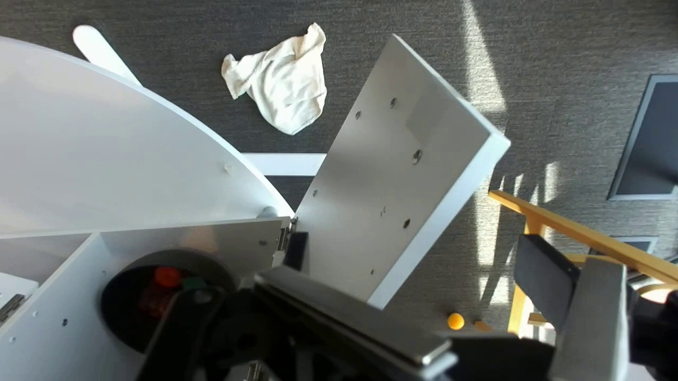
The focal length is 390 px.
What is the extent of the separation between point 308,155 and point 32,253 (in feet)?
3.287

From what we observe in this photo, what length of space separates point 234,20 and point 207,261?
954 mm

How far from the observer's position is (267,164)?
4.809 ft

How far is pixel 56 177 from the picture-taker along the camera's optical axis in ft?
1.845

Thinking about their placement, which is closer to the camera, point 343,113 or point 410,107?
point 410,107

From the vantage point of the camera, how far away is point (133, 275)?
1.619 feet

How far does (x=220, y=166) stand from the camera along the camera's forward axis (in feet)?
1.841

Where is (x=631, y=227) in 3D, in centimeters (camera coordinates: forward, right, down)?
(174.3, 130.0, 15.7)

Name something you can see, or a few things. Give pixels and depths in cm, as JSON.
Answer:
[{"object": "round white table", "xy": [106, 148], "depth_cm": 54.4}, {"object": "black bowl", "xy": [153, 286], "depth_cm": 50.7}, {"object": "cloth", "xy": [286, 80], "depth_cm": 128.4}]

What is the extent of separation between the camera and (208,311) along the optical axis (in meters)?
0.105

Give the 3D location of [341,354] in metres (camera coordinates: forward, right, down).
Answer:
(0.085, 0.000, 0.035)

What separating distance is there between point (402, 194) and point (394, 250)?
3.5cm

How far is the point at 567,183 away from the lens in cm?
162.3

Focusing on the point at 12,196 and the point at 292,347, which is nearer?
the point at 292,347

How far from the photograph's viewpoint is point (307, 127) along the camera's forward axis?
1.403m

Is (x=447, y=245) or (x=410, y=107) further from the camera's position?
(x=447, y=245)

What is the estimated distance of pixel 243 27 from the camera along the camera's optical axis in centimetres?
123.0

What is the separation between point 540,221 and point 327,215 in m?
1.194
